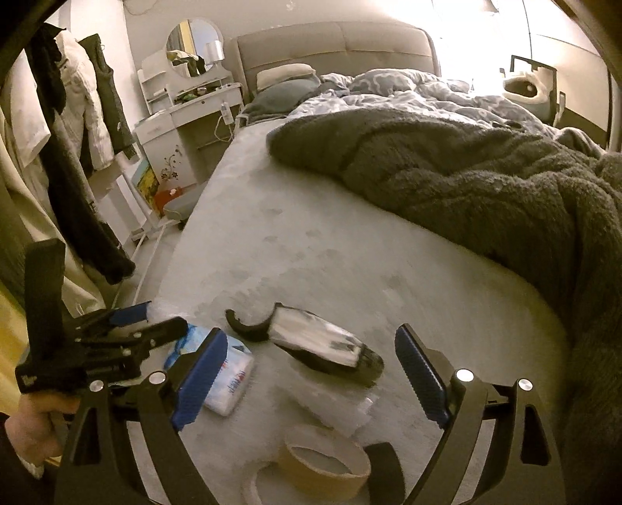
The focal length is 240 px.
**How far from the camera would you say the white dresser at (x=186, y=117) is? Roughly is fine. Spell it out.**
Forty-six inches.

**Which one is closer up, the patterned duvet at (x=427, y=93) or the surface at (x=173, y=132)?**
The patterned duvet at (x=427, y=93).

**Which is the far one, the black-and-white packet at (x=326, y=350) or the surface at (x=112, y=277)?**
The surface at (x=112, y=277).

**how far is the black-and-white packet at (x=326, y=350) from the patterned duvet at (x=427, y=93) in real life
Roughly is fine. Spell it out.**
Fifty-eight inches.

**Give the depth of the surface at (x=283, y=422) relative to the camera. Roughly is fine. Spell it out.**
Five inches.

**between the surface at (x=341, y=131) and the dark grey fleece blanket at (x=466, y=183) which is further from camera**
The surface at (x=341, y=131).

**depth of the surface at (x=392, y=444)
Roughly is fine. Spell it out.**
Four inches.

**What is the depth value of the surface at (x=329, y=199)? Roughly is fine. Spell it out.**
Thirteen inches.

